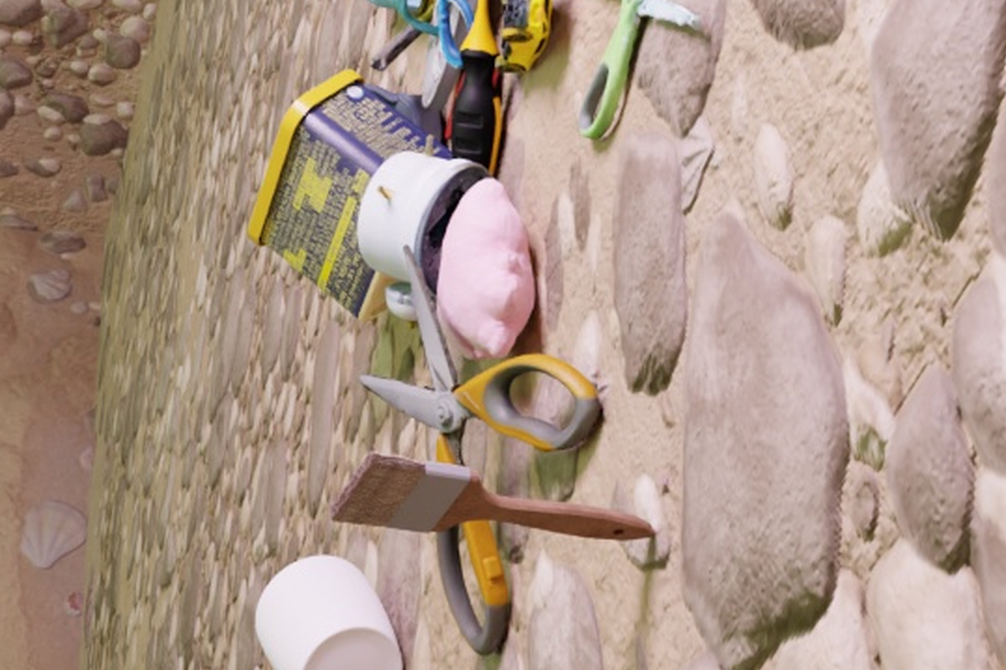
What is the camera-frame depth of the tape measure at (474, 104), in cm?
108.6
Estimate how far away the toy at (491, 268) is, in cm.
95.3
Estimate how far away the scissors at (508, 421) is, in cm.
91.2
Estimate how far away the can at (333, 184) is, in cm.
114.5
